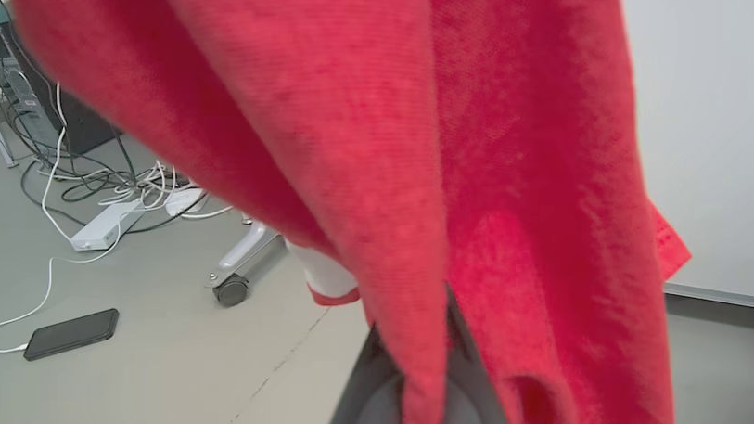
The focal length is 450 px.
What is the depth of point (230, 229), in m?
1.097
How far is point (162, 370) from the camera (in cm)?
75.6
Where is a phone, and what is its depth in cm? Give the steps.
Position in the image: (70, 334)
Edge pixels: (26, 347), (116, 321)
Size in the image = √((116 - 26)² + (347 - 321)²) = 94 px
True size ≈ 17.1 cm
Distance from the camera = focal length · true size / size in the image = 450 · 17.1 / 94 = 81.9 cm
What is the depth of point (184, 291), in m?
0.923
